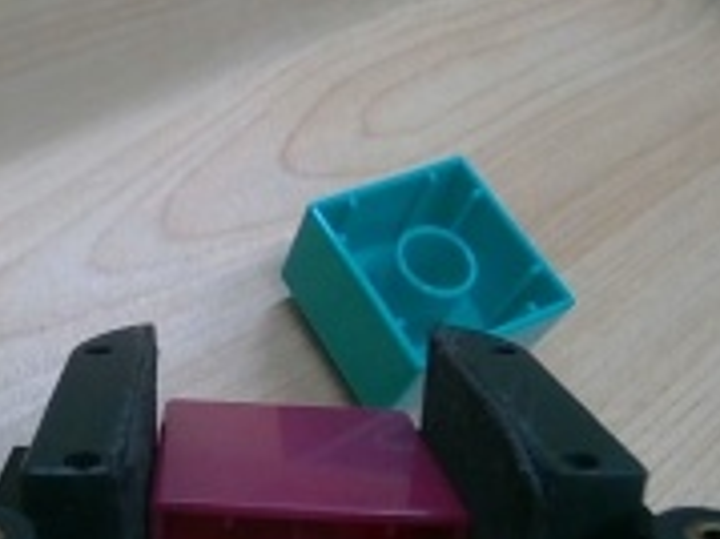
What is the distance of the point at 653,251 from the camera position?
7.45 inches

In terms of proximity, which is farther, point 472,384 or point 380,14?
point 380,14

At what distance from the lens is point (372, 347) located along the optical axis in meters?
0.134

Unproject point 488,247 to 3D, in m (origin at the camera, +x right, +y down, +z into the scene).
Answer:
(0.020, -0.003, 0.150)

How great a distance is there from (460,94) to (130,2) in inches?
2.89

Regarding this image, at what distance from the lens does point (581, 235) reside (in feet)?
0.610

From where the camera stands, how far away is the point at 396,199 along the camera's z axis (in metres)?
0.146

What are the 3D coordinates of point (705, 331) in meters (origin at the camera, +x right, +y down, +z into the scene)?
(0.065, 0.013, 0.181)

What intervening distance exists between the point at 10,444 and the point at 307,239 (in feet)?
0.182

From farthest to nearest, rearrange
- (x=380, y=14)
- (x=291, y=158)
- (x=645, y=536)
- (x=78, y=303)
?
1. (x=380, y=14)
2. (x=291, y=158)
3. (x=78, y=303)
4. (x=645, y=536)

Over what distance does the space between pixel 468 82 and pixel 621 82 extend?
40 mm

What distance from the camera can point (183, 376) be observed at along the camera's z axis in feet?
0.452

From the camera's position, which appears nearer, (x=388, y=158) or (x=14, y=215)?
(x=14, y=215)

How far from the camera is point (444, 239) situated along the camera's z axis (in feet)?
0.470

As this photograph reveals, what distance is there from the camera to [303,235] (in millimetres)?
140

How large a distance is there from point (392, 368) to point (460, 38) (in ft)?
0.346

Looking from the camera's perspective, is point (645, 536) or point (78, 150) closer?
point (645, 536)

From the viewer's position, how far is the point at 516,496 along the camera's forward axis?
7.8 cm

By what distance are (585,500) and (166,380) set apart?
79 mm

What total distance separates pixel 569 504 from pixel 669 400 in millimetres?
101

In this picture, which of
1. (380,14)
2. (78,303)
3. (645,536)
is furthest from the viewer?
(380,14)

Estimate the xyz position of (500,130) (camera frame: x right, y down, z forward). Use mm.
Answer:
(29, -29, 197)

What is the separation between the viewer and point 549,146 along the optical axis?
0.652ft
